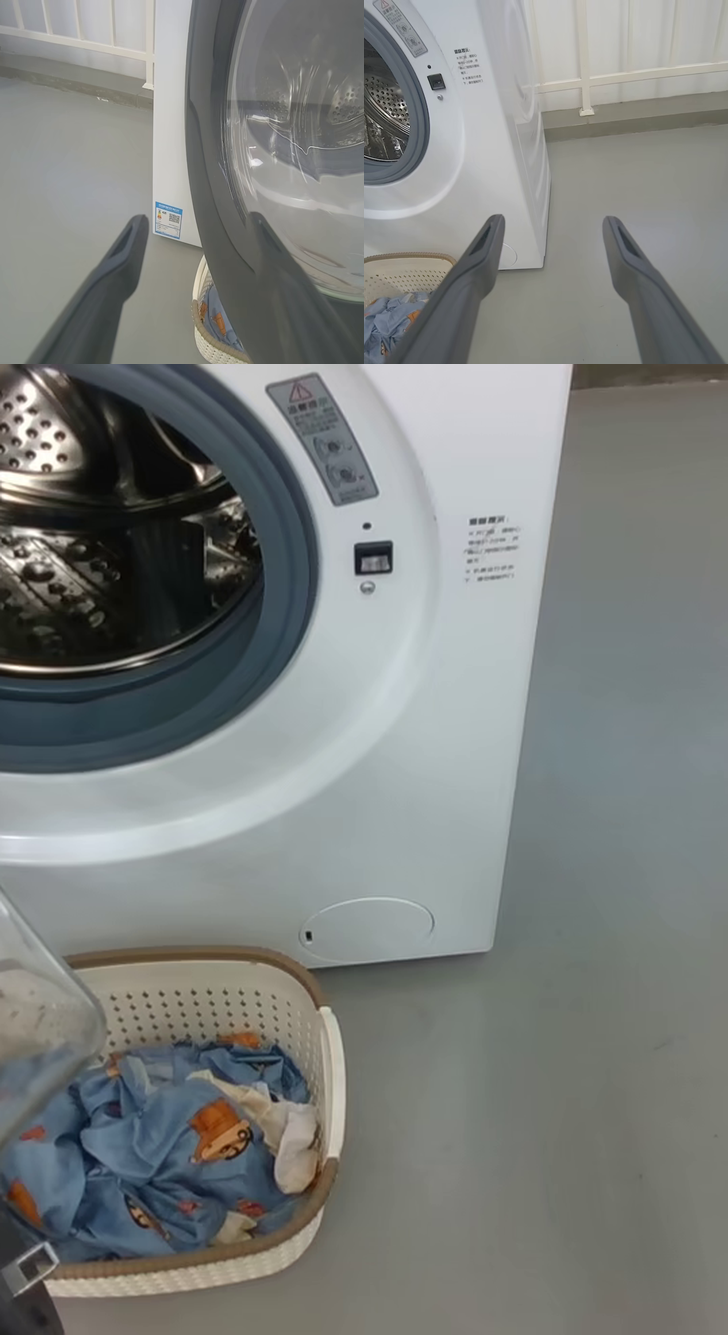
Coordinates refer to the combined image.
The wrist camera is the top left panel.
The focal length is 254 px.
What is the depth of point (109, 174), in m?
0.789
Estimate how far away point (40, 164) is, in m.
0.777
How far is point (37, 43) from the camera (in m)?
1.211
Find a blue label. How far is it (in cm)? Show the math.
Location: (167, 219)
Edge pixels: (155, 219), (181, 222)
Apparent span = sqrt((181 - 155)^2 + (222 - 219)^2) = 26 px
Real span ≈ 6.4 cm
Distance = focal length * real span / apparent span = 254 * 6.4 / 26 = 62.5 cm
